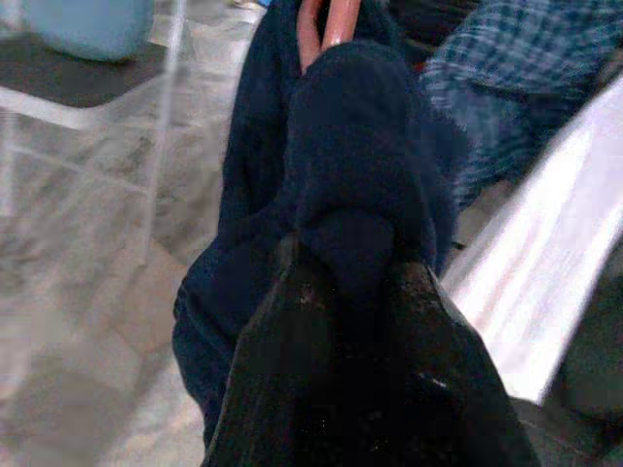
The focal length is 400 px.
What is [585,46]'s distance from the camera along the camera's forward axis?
14.21 inches

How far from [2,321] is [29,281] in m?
0.104

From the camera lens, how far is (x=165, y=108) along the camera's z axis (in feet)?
2.925

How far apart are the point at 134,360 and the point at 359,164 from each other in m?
0.914

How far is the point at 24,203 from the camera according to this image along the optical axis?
1089 millimetres

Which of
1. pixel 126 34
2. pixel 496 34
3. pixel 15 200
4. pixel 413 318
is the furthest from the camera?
pixel 15 200

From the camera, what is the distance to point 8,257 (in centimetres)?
97.0

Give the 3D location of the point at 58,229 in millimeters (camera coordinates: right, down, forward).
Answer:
(-676, -1, 1046)

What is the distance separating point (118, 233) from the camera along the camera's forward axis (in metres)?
1.062

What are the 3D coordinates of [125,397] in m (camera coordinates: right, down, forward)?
(-0.385, 0.345, 0.806)

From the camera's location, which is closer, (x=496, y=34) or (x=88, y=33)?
(x=496, y=34)

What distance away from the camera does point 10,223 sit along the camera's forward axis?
1.038 meters

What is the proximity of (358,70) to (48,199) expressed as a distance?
1272 mm

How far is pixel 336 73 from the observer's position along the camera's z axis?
91 mm

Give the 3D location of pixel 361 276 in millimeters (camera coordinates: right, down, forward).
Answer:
(9, 8, 70)

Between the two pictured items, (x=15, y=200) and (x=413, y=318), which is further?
(x=15, y=200)

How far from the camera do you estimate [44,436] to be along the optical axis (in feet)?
2.478

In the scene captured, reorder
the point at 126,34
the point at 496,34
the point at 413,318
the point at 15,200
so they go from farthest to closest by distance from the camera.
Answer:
1. the point at 15,200
2. the point at 126,34
3. the point at 496,34
4. the point at 413,318

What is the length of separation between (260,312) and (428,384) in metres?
0.028

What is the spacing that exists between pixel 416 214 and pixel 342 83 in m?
0.035

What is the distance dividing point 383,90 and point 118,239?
109.9 cm

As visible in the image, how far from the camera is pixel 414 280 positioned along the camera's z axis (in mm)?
66

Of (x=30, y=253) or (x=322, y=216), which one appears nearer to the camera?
(x=322, y=216)
